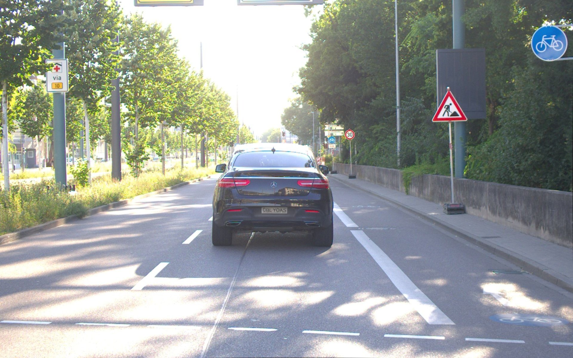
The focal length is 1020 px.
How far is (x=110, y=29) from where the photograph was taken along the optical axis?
3187cm

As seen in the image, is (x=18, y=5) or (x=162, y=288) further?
(x=18, y=5)

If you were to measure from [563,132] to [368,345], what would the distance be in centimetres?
1519

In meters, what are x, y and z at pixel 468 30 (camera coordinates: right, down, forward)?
(5.05, -3.94, 28.02)

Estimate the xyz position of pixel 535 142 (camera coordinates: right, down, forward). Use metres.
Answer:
(5.48, -0.71, 22.35)

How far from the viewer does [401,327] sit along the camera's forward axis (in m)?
9.47

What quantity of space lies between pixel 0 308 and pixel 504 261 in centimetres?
809

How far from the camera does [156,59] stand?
42225mm

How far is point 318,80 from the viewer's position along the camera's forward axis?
7522 centimetres

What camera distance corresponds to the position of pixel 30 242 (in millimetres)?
17838

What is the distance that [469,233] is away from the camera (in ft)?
63.7

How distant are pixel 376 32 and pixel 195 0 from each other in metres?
18.6

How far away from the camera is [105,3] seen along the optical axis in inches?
1291

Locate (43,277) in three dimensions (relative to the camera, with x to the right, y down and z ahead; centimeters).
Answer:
(-308, 129, 1308)

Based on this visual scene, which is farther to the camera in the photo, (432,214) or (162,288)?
(432,214)

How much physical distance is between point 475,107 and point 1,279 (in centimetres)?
1760

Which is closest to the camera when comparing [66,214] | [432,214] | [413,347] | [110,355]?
[110,355]

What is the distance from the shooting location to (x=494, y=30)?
30310mm

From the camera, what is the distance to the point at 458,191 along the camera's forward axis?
26382 mm

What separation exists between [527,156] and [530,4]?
12.0 feet

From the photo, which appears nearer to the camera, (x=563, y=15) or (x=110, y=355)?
(x=110, y=355)

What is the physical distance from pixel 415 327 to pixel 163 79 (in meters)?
34.3

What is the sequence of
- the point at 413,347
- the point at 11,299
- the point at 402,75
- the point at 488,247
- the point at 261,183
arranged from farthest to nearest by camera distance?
the point at 402,75 → the point at 488,247 → the point at 261,183 → the point at 11,299 → the point at 413,347
